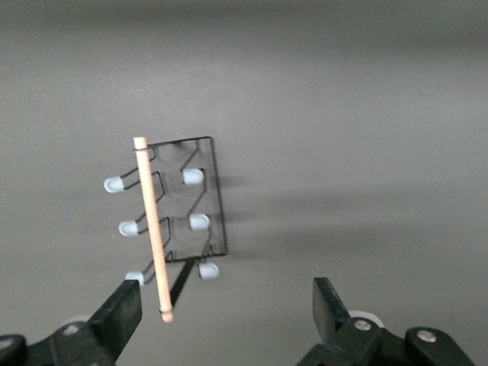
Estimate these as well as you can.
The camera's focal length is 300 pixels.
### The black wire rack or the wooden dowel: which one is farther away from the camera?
The black wire rack

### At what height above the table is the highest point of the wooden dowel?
178mm

